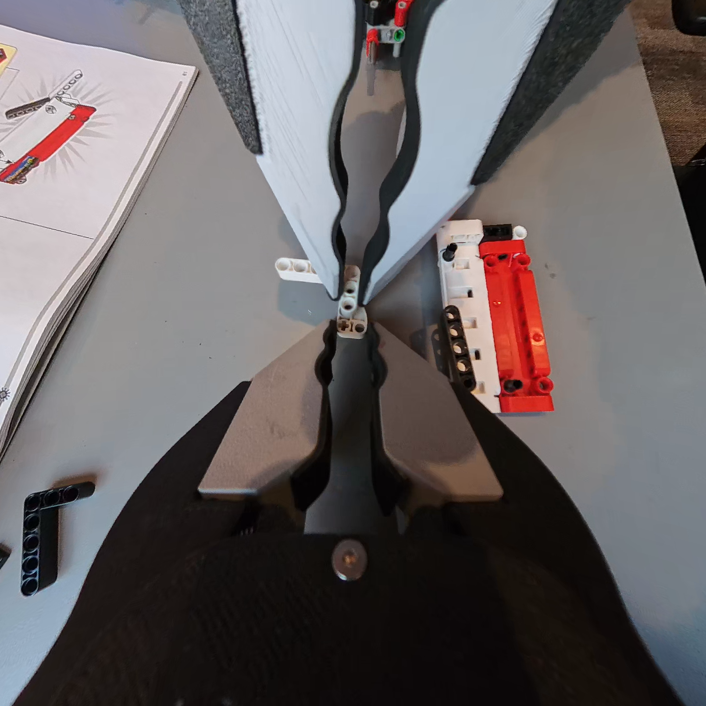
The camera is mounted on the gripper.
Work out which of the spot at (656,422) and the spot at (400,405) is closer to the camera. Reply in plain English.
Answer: Of the spot at (656,422) and the spot at (400,405), the camera is closer to the spot at (400,405).
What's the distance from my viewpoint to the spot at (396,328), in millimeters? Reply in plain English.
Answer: The range from the camera to the spot at (396,328) is 155 mm.
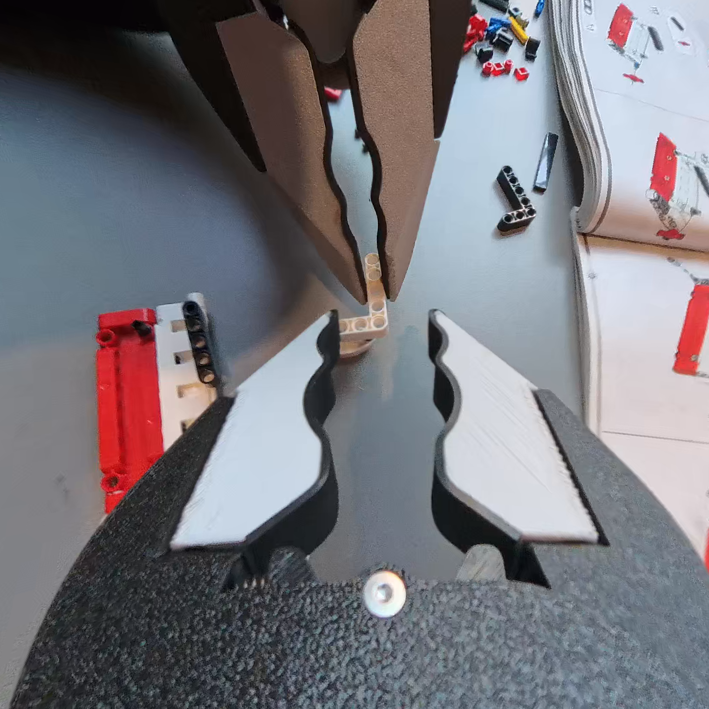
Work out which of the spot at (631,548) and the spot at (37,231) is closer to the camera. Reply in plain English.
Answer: Of the spot at (631,548) and the spot at (37,231), the camera is closer to the spot at (631,548).
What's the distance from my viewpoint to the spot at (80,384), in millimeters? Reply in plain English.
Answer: The range from the camera to the spot at (80,384) is 184 mm.
